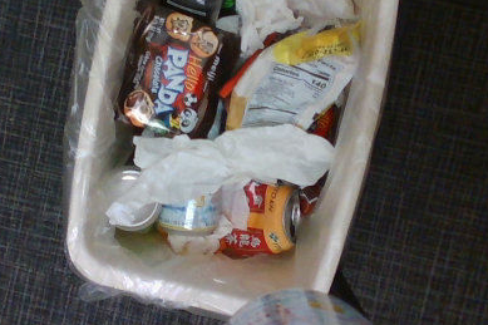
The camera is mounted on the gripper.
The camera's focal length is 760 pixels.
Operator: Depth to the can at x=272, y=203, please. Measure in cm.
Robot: Somewhere near 71.3 cm.
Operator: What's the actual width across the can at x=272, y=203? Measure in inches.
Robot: Somewhere near 2.4 in.
